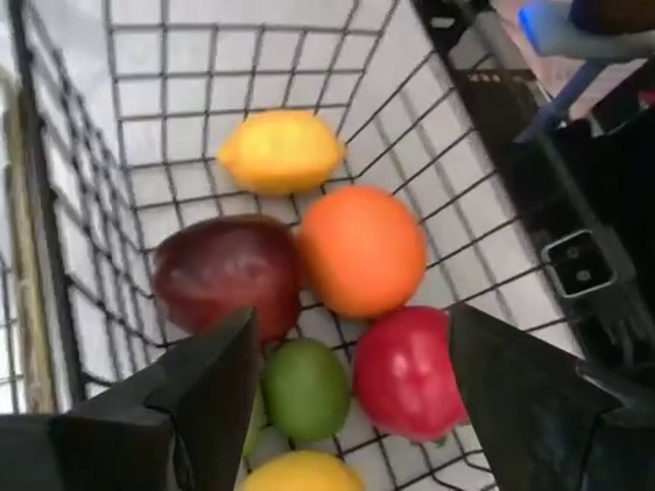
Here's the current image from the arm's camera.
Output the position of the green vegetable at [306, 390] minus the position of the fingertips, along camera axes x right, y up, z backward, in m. (-0.013, -0.049, -0.105)
